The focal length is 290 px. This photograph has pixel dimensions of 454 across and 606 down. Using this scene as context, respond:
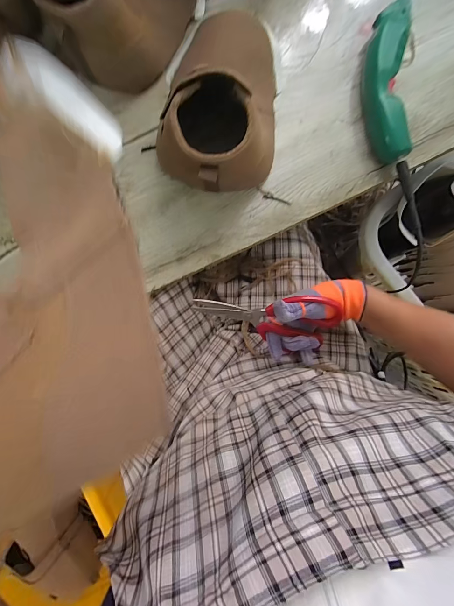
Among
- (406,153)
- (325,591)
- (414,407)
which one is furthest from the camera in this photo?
(406,153)

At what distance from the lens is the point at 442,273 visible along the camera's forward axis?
69.0 cm

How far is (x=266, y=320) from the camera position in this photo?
0.41 meters

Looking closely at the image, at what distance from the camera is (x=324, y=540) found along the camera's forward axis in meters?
0.16

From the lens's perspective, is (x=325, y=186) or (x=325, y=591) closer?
(x=325, y=591)

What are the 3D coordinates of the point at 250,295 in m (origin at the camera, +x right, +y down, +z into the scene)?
(0.038, -0.012, 0.472)

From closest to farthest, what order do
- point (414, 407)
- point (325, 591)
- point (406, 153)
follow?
point (325, 591), point (414, 407), point (406, 153)

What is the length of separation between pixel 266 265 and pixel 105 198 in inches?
13.55

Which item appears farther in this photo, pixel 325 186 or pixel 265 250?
pixel 265 250

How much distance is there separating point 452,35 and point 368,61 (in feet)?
0.48

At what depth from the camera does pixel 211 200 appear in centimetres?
41.8

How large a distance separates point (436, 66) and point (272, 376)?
1.694 ft

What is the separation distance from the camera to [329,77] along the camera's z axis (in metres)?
0.45

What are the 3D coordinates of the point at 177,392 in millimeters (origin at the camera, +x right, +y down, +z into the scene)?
(-70, 126, 396)

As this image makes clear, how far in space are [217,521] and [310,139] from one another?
47.3 cm

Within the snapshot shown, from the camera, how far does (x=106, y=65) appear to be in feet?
1.29

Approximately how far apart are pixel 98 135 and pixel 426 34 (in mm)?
576

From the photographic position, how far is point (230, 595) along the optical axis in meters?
0.14

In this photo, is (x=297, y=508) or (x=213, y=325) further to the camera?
(x=213, y=325)

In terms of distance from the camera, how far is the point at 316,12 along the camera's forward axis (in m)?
0.46

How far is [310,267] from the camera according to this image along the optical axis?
458 millimetres

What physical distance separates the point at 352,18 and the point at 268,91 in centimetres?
18.7

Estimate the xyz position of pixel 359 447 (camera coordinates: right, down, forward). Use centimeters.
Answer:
(9.5, 10.4, 20.9)
